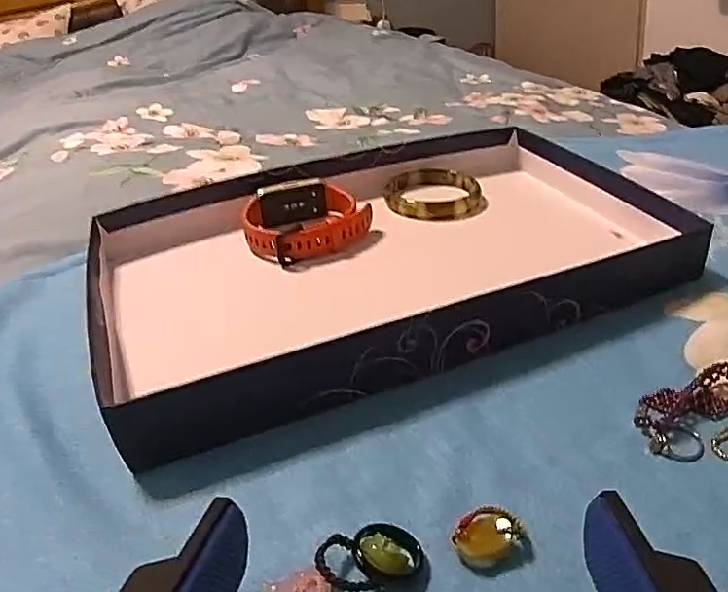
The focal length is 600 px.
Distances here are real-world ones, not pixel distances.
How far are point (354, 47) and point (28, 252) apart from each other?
1.107m

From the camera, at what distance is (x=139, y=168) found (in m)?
0.606

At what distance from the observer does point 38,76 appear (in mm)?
1485

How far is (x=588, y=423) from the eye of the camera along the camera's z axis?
8.25 inches

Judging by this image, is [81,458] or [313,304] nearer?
[81,458]

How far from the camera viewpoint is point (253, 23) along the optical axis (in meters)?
1.750

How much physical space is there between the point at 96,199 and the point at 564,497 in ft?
1.718

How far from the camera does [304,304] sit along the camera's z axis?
0.945 feet

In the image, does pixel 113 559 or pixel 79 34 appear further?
pixel 79 34

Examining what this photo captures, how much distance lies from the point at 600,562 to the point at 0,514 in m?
0.203

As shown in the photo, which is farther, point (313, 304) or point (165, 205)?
point (165, 205)

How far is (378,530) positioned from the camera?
0.554ft

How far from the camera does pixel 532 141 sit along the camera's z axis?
407mm

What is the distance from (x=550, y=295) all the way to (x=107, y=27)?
6.507ft

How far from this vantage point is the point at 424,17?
2.484m

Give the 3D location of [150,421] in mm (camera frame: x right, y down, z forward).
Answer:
(-74, 42, 194)

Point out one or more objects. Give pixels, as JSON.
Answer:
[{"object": "dark purple bead bracelet", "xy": [705, 398]}]

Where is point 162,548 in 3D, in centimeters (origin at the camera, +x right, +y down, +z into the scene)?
(-6.7, 8.0, 17.4)
